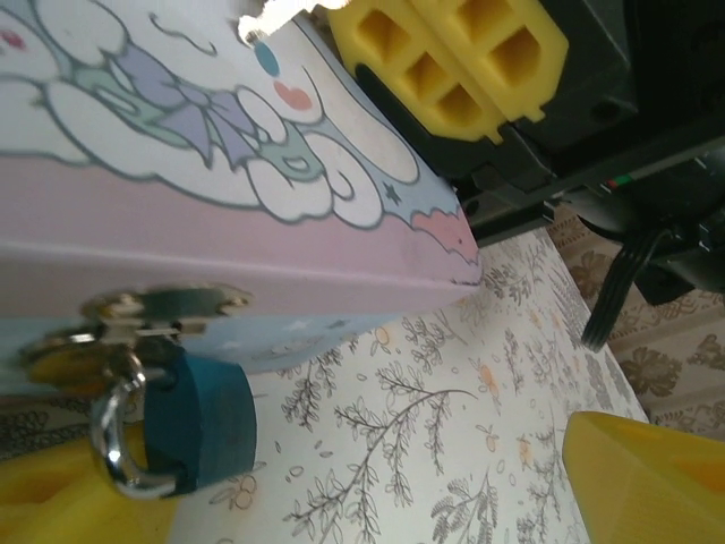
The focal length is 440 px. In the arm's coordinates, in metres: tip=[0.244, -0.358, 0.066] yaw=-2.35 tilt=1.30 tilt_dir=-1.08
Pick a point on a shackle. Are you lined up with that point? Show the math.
Shackle: pixel (114, 448)
Where the gripper would land if it went straight down: (237, 483)
Gap right in the picture: about -0.045 m
Gap up in the picture: about -0.011 m (measured parallel to the ground, though from here the point appears above the landing spot)
Picture right, in the arm's axes = (cos(yaw), sin(yaw)) = (cos(-2.35), sin(-2.35)) = (-0.703, -0.711)
Picture up, in the arm's axes = (-sin(yaw), cos(yaw)) = (0.711, -0.703)
Move = gap right * picture right + gap up * picture up = -0.045 * (-0.703, -0.711) + (-0.011) * (0.711, -0.703) = (0.024, 0.040) m
Target = tip + move = (0.244, -0.358) + (0.024, 0.040) = (0.268, -0.318) m
Length of the move = sqrt(0.024^2 + 0.040^2) = 0.047 m
Lined up (within 0.02 m)? 0.047 >= 0.02, so no
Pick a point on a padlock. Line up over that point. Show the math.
Padlock: pixel (195, 423)
Where the gripper would land if it went straight down: (237, 483)
Gap right in the picture: about -0.033 m
Gap up in the picture: about -0.003 m
Picture right, in the arm's axes = (cos(yaw), sin(yaw)) = (cos(-2.35), sin(-2.35)) = (-0.703, -0.711)
Picture up, in the arm's axes = (-sin(yaw), cos(yaw)) = (0.711, -0.703)
Move = gap right * picture right + gap up * picture up = -0.033 * (-0.703, -0.711) + (-0.003) * (0.711, -0.703) = (0.021, 0.026) m
Target = tip + move = (0.244, -0.358) + (0.021, 0.026) = (0.265, -0.332) m
Length of the move = sqrt(0.021^2 + 0.026^2) = 0.033 m
Already lined up (within 0.02 m)? 0.033 >= 0.02, so no
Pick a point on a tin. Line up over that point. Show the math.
Tin: pixel (171, 204)
Where the gripper would land if it went straight down: (237, 483)
Gap right in the picture: about -0.060 m
Gap up in the picture: about 0.007 m
Picture right, in the arm's axes = (cos(yaw), sin(yaw)) = (cos(-2.35), sin(-2.35)) = (-0.703, -0.711)
Picture up, in the arm's axes = (-sin(yaw), cos(yaw)) = (0.711, -0.703)
Move = gap right * picture right + gap up * picture up = -0.060 * (-0.703, -0.711) + 0.007 * (0.711, -0.703) = (0.047, 0.038) m
Target = tip + move = (0.244, -0.358) + (0.047, 0.038) = (0.291, -0.320) m
Length of the move = sqrt(0.047^2 + 0.038^2) = 0.060 m
Already lined up (within 0.02 m)? 0.060 >= 0.02, so no
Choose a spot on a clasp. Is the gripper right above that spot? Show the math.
Clasp: pixel (153, 307)
Where the gripper would land if it went straight down: (237, 483)
Gap right in the picture: about -0.054 m
Gap up in the picture: about 0.000 m
Picture right, in the arm's axes = (cos(yaw), sin(yaw)) = (cos(-2.35), sin(-2.35)) = (-0.703, -0.711)
Picture up, in the arm's axes = (-sin(yaw), cos(yaw)) = (0.711, -0.703)
Move = gap right * picture right + gap up * picture up = -0.054 * (-0.703, -0.711) + 0.000 * (0.711, -0.703) = (0.038, 0.038) m
Target = tip + move = (0.244, -0.358) + (0.038, 0.038) = (0.282, -0.320) m
Length of the move = sqrt(0.038^2 + 0.038^2) = 0.054 m
Lined up (within 0.02 m)? 0.054 >= 0.02, so no
